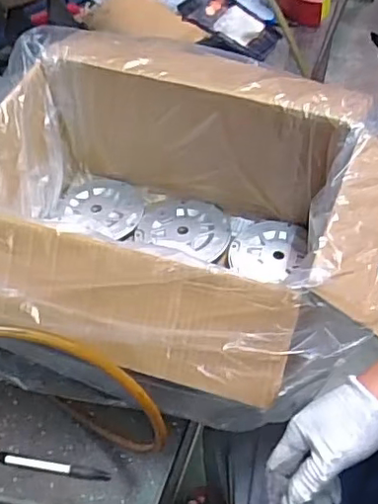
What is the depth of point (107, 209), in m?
0.877
